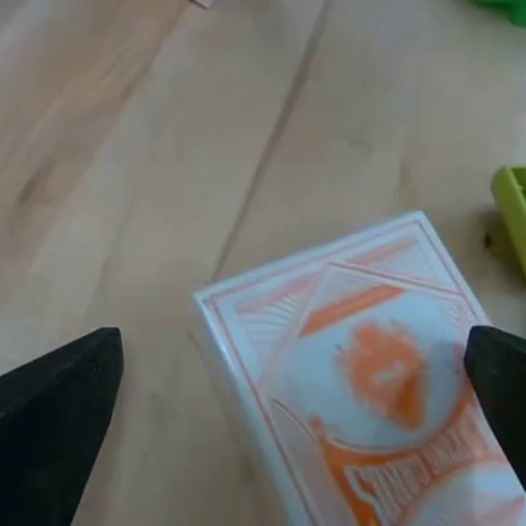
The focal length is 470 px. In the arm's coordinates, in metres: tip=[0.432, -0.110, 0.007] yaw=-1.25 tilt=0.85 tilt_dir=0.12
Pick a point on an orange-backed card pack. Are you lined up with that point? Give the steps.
Orange-backed card pack: pixel (374, 382)
Going straight down, the gripper lands at: (302, 349)
Offset right in the picture ≈ 0.015 m
Offset up in the picture ≈ -0.008 m
Picture right, in the arm's axes = (cos(yaw), sin(yaw)) = (cos(-1.25), sin(-1.25)) = (0.315, -0.949)
Picture up, in the arm's axes = (-sin(yaw), cos(yaw)) = (0.949, 0.315)
Move = offset right × picture right + offset up × picture up = 0.015 × (0.315, -0.949) + (-0.008) × (0.949, 0.315) = (-0.003, -0.017) m
Goal = tip + move = (0.432, -0.110) + (-0.003, -0.017) = (0.429, -0.127) m
Length of the move = √((-0.003)² + (-0.017)²) = 0.017 m
Lined up (within 0.02 m)? 0.017 < 0.02, so yes
